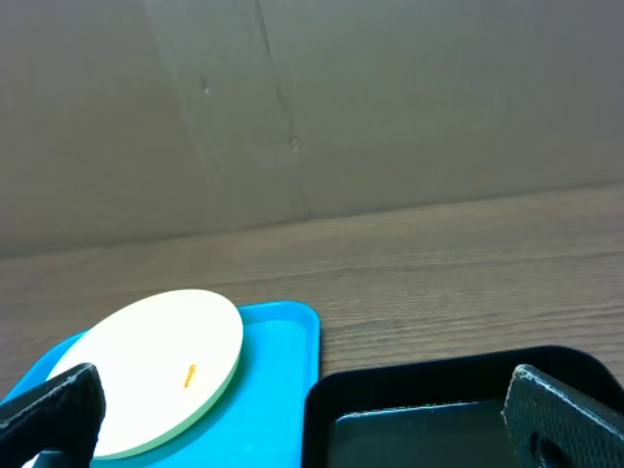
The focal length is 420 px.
How much distance separates the camera from the spot at pixel <102, 133>?
1: 33.3 cm
2: 65.2 cm
Answer:
2
How far is the spot at pixel <547, 215> from where the picture was taken?
1: 52.3 cm
2: 93.0 cm
3: 29.4 cm
4: 16.5 cm
Answer:
1
Which has more distance from the camera: the spot at pixel <482, 174> or the spot at pixel <324, 333>?
1: the spot at pixel <324, 333>
2: the spot at pixel <482, 174>
Answer:
2
The spot at pixel <303, 115>: more than 110 cm from the lens or not?
1: No
2: Yes
Answer:
1
Distance of the spot at pixel <284, 323> from the lens?
1: 79.7 cm
2: 43.4 cm
Answer:
2
Guess how far the spot at pixel <103, 57> is from the lens.
1: 27.2 cm
2: 129.4 cm
3: 59.3 cm
Answer:
3
